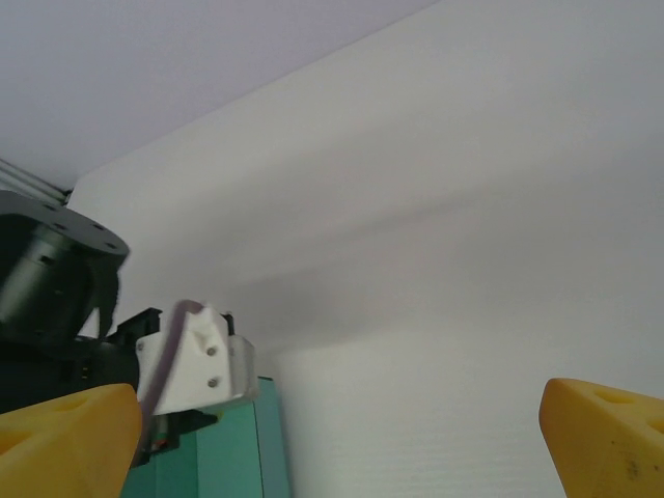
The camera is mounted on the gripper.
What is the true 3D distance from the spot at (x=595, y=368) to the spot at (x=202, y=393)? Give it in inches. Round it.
10
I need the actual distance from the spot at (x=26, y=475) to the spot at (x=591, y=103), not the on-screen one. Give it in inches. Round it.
17
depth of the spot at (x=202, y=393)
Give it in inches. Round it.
9
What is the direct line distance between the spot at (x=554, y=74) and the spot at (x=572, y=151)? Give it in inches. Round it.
4
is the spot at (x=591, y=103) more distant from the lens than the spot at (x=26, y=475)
Yes.
